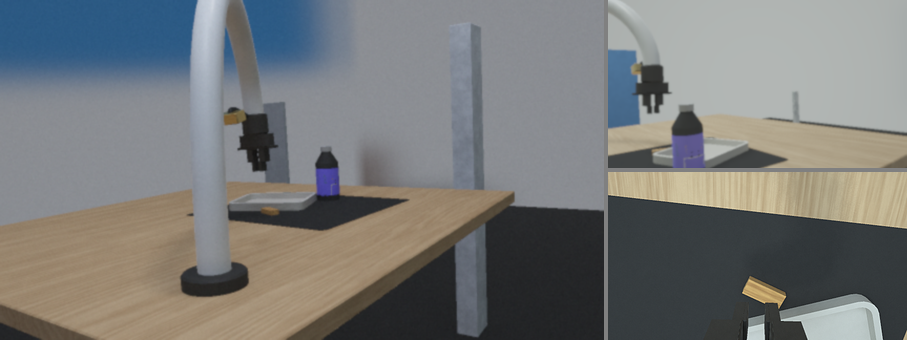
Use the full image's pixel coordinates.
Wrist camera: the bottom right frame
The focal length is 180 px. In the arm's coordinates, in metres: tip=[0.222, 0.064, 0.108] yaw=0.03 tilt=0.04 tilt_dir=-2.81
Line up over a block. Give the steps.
Block: pixel (763, 292)
Spot straight below the gripper: (760, 265)
Error right in the picture ≈ 0.005 m
Error up in the picture ≈ -0.031 m
Picture right, in the arm's axes = (cos(yaw), sin(yaw)) = (cos(0.03), sin(0.03)) = (1.000, 0.030)
Picture up, in the arm's axes = (-sin(yaw), cos(yaw)) = (-0.030, 1.000)
Move = error right × picture right + error up × picture up = 0.005 × (1.000, 0.030) + (-0.031) × (-0.030, 1.000) = (0.006, -0.031) m
Goal = tip + move = (0.222, 0.064) + (0.006, -0.031) = (0.228, 0.033) m
Length of the move = √(0.006² + (-0.031)²) = 0.032 m
Lined up before moving (within 0.02 m)? 0.032 ≥ 0.02, so no
